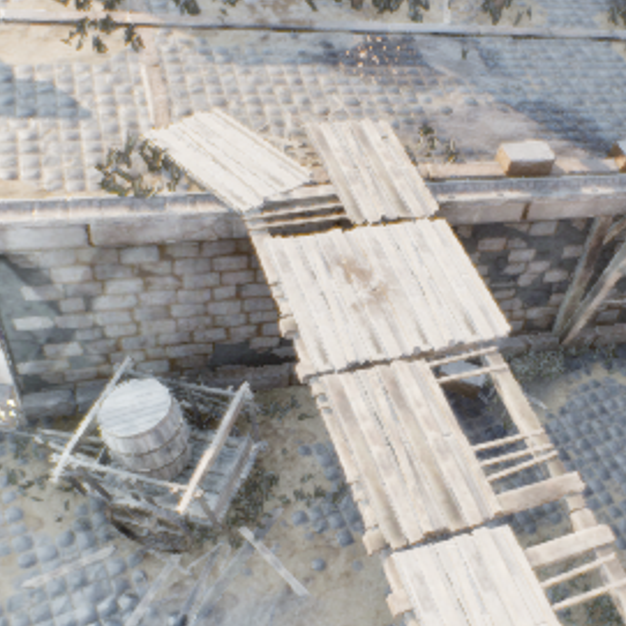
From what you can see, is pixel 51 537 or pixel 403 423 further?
pixel 51 537

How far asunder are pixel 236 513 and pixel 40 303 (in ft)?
12.4

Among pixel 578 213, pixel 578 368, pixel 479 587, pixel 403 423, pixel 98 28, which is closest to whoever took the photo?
pixel 479 587

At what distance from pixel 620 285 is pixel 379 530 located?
26.3ft

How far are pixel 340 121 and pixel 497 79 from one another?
10.6ft

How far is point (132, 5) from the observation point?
1261 centimetres

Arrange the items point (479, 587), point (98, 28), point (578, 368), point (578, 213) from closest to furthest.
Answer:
point (479, 587)
point (578, 213)
point (98, 28)
point (578, 368)

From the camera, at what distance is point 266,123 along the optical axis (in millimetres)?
11061

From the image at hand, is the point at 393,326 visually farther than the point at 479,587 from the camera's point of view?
Yes

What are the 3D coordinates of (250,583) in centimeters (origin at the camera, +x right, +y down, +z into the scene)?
(-81, 371, 983)

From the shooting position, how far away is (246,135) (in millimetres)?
10615

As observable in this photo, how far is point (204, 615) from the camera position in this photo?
948cm

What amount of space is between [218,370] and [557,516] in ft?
18.9

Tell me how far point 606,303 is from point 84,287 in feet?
28.3

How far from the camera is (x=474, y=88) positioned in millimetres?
12444

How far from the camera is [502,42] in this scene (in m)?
13.6

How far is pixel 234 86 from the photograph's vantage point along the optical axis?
11565 millimetres

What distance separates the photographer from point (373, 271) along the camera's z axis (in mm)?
8994

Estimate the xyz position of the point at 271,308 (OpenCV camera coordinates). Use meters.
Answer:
(-0.55, 0.00, 11.13)

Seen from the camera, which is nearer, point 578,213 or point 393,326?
point 393,326

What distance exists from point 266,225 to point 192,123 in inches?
87.8

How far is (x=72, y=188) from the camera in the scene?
31.8 feet

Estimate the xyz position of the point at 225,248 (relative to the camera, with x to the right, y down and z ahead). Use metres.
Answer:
(-1.11, -0.80, 10.29)
